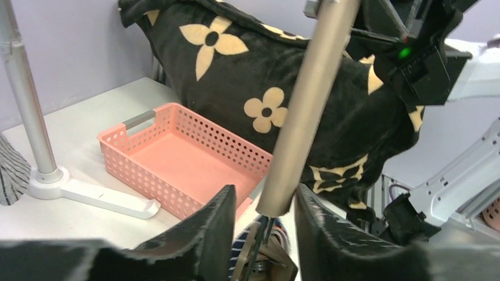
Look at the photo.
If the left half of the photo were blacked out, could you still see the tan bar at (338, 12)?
yes

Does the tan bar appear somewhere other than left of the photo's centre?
yes

